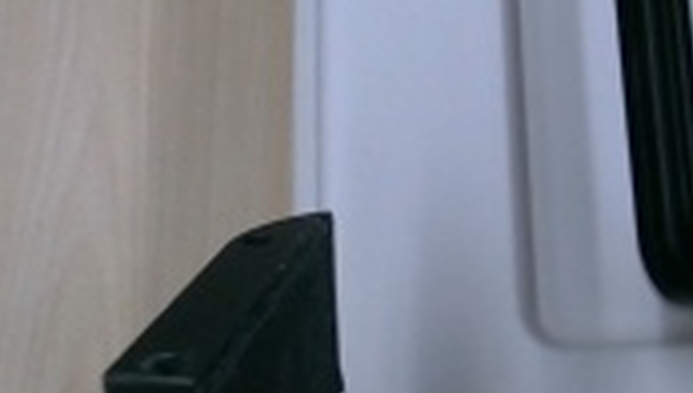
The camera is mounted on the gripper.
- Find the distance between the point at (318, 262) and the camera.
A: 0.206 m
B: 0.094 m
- B
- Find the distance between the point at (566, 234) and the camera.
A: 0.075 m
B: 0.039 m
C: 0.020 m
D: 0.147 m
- D
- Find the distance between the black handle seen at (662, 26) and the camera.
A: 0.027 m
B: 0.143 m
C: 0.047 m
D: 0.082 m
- B
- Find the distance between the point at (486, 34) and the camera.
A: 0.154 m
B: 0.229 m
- A
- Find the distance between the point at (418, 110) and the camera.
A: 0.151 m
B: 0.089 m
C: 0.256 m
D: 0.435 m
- A
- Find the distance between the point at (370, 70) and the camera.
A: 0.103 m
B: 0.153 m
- B
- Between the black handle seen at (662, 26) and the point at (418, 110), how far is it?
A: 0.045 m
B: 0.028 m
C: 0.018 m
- A
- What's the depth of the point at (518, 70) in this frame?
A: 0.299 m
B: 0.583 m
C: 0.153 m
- C
